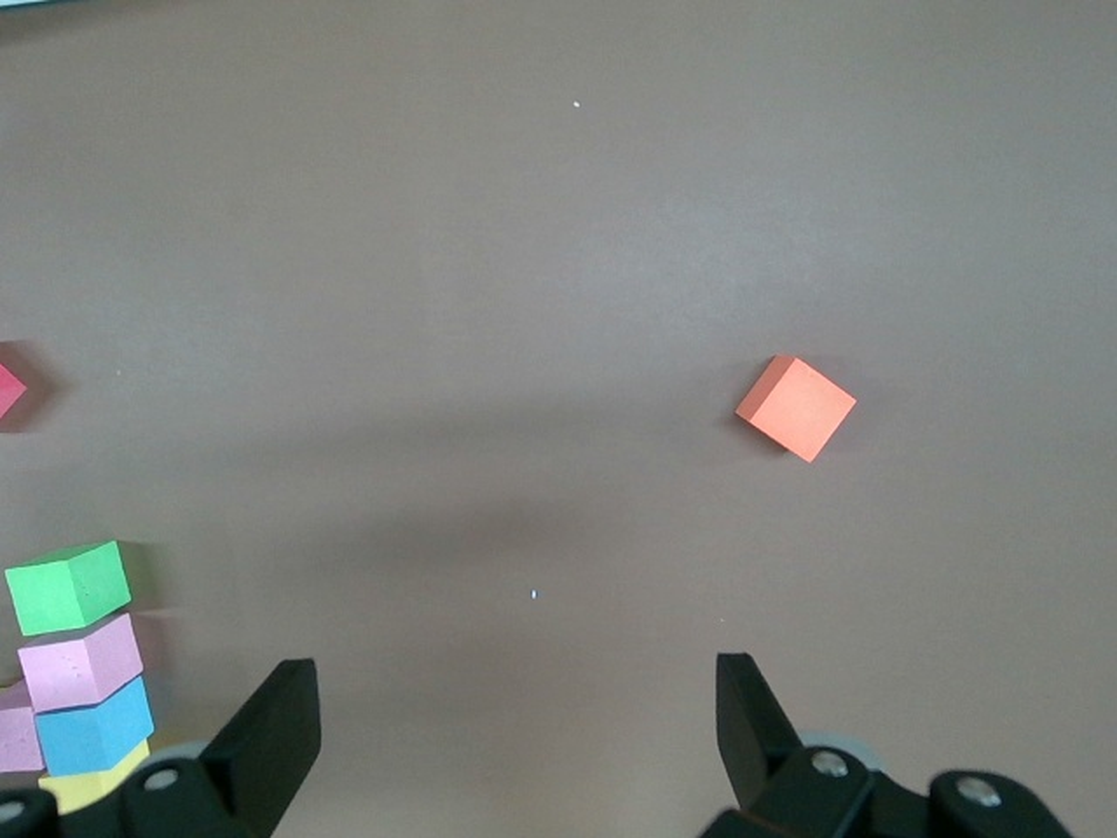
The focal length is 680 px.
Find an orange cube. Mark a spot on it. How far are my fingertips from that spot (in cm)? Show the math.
Where the fingertips would meet: at (518, 667), depth ≈ 16.4 cm
Orange cube: at (796, 405), depth ≈ 53.1 cm
Ahead = object depth - fingertip depth = 53.1 - 16.4 = 36.7 cm
Right of the fingertips ≈ 19.5 cm
Down from the fingertips ≈ -7.2 cm
Distance = √(ahead² + right² + down²) = √(36.7² + 19.5² + (-7.2)²) = 42.2 cm
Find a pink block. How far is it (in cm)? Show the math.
Location: (75, 667)
Edge pixels: (72, 631), (94, 705)
Size in pixels = √((94 - 72)² + (705 - 631)²) = 77 px
Real size ≈ 6.8 cm
Depth = focal length · real size / size in pixels = 680 · 6.8 / 77 = 60.1 cm
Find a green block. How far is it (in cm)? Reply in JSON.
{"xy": [67, 589], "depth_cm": 58.1}
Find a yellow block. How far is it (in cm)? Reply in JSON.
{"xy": [79, 789], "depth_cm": 60.8}
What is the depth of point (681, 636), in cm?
62.0
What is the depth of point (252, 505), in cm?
62.5
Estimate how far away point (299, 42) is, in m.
0.570
